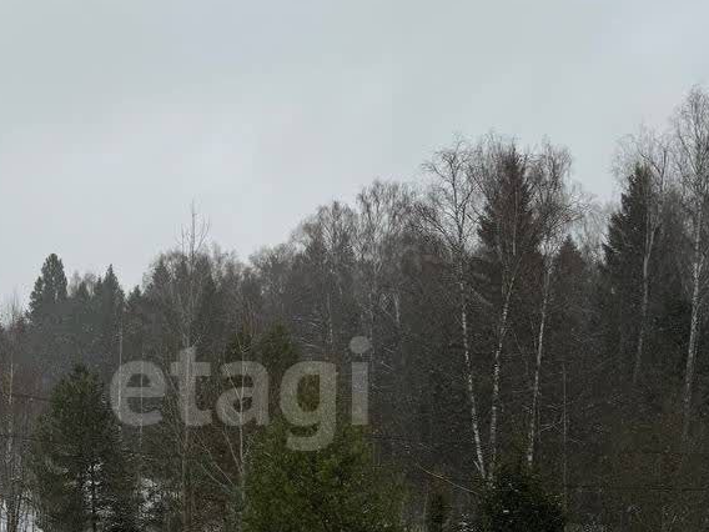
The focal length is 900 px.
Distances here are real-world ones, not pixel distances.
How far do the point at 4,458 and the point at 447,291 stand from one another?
22.2m

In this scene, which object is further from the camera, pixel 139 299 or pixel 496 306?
pixel 139 299

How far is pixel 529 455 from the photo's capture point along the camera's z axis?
23581 mm

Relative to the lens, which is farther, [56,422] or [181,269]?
[181,269]

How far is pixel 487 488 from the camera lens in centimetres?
2159

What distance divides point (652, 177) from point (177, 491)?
23.1 m

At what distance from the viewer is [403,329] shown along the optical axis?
39.0 meters

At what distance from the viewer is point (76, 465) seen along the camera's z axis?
95.0ft

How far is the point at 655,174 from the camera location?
38.1m

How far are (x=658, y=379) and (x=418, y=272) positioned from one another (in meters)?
10.1

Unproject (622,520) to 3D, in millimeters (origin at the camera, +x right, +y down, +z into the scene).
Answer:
(8494, 8190, 29302)

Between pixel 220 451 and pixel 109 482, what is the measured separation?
650cm

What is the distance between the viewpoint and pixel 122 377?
4563 cm

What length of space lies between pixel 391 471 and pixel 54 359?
39624 millimetres

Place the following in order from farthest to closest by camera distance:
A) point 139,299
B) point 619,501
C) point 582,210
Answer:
point 139,299, point 582,210, point 619,501

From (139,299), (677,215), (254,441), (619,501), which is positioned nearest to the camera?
(254,441)

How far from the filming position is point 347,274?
163ft

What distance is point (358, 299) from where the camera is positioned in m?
43.3

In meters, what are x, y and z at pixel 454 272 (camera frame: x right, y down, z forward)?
(3.07, 0.28, 28.89)

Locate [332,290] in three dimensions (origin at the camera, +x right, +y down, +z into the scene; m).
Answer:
(-1.24, 1.34, 47.71)

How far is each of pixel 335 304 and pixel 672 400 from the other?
19108 mm

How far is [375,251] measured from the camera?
4273 centimetres

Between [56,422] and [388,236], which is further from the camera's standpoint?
[388,236]
